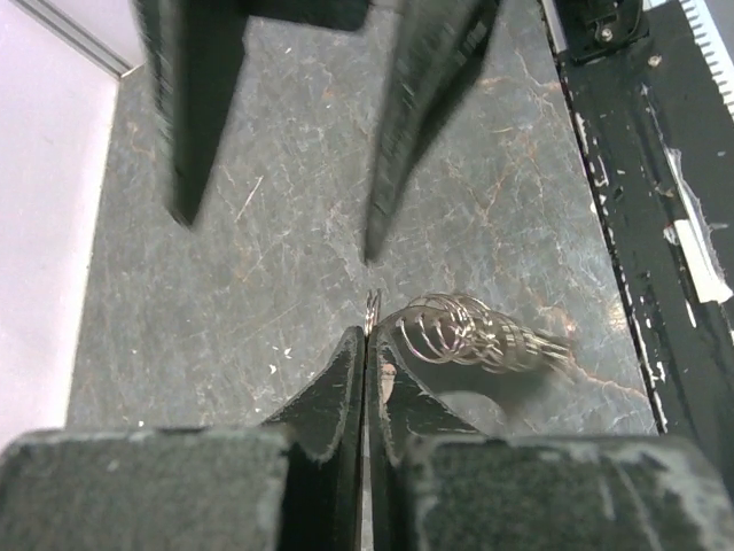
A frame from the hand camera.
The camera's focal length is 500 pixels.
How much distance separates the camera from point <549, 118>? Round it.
Roughly 48 centimeters from the viewpoint.

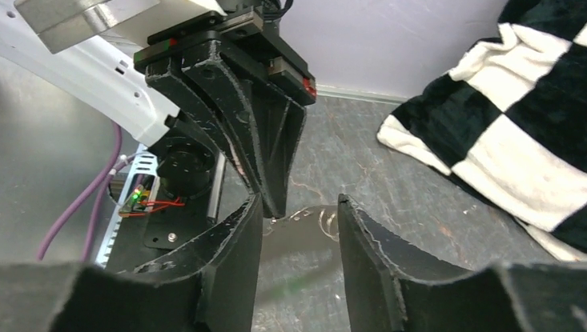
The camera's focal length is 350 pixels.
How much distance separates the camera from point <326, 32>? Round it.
Roughly 64 centimeters from the viewpoint.

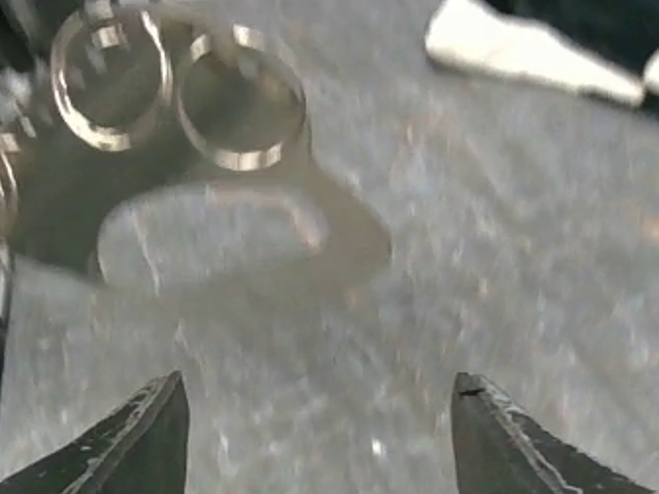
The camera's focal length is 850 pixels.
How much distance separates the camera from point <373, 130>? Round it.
Roughly 50 centimeters from the viewpoint.

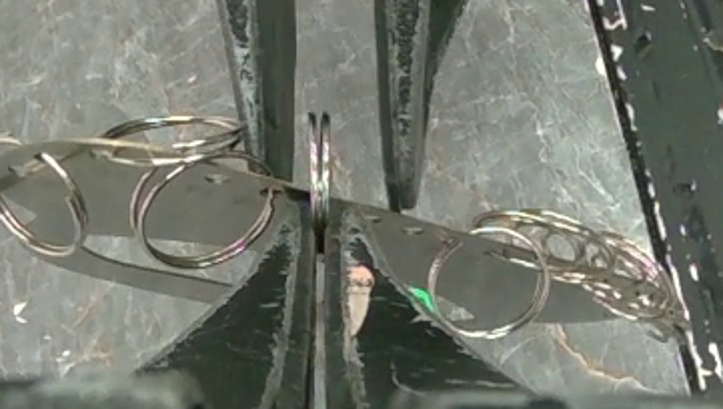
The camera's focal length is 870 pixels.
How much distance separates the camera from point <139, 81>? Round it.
Roughly 50 centimeters from the viewpoint.

